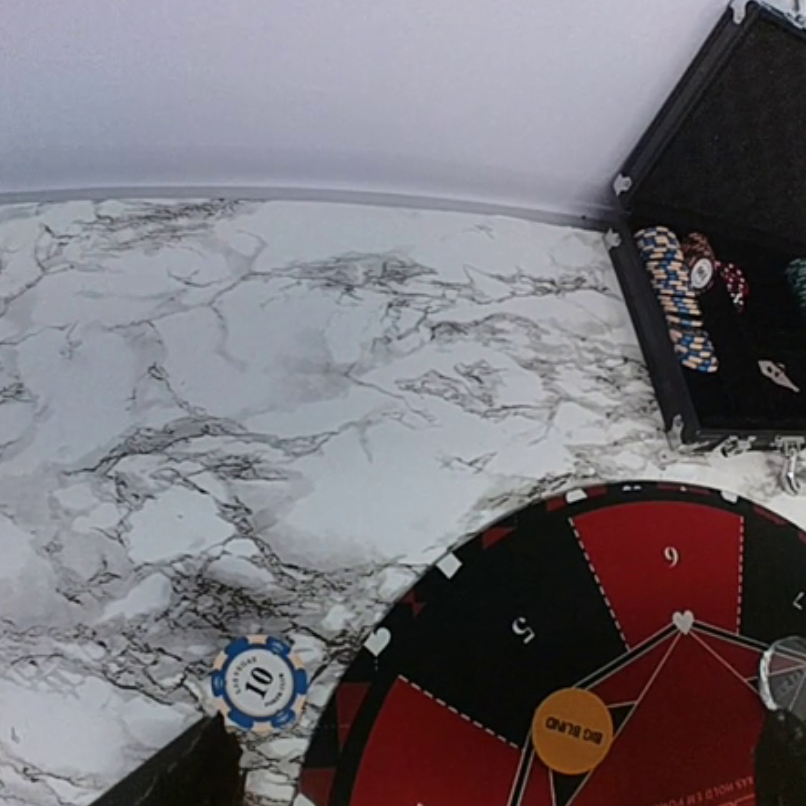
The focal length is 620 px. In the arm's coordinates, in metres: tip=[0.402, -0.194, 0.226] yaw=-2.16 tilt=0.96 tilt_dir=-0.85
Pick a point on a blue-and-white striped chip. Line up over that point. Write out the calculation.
Blue-and-white striped chip: at (256, 679)
Going straight down, the gripper lands at: (346, 740)
Gap right in the picture ≈ -0.045 m
Gap up in the picture ≈ 0.023 m
Picture right, in the arm's axes = (cos(yaw), sin(yaw)) = (cos(-2.16), sin(-2.16)) = (-0.556, -0.831)
Picture up, in the arm's axes = (-sin(yaw), cos(yaw)) = (0.831, -0.556)
Move = gap right × picture right + gap up × picture up = -0.045 × (-0.556, -0.831) + 0.023 × (0.831, -0.556) = (0.044, 0.025) m
Target = tip + move = (0.402, -0.194) + (0.044, 0.025) = (0.446, -0.169) m
Length of the move = √(0.044² + 0.025²) = 0.051 m
Lined up before moving (within 0.02 m)? 0.051 ≥ 0.02, so no
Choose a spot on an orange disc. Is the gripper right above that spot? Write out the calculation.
Orange disc: at (573, 730)
Going straight down, the gripper lands at: (346, 740)
Gap right in the picture ≈ 0.121 m
Gap up in the picture ≈ 0.006 m
Picture right, in the arm's axes = (cos(yaw), sin(yaw)) = (cos(-2.16), sin(-2.16)) = (-0.556, -0.831)
Picture up, in the arm's axes = (-sin(yaw), cos(yaw)) = (0.831, -0.556)
Move = gap right × picture right + gap up × picture up = 0.121 × (-0.556, -0.831) + 0.006 × (0.831, -0.556) = (-0.062, -0.104) m
Target = tip + move = (0.402, -0.194) + (-0.062, -0.104) = (0.340, -0.298) m
Length of the move = √((-0.062)² + (-0.104)²) = 0.121 m
Lined up (within 0.02 m)? 0.121 ≥ 0.02, so no
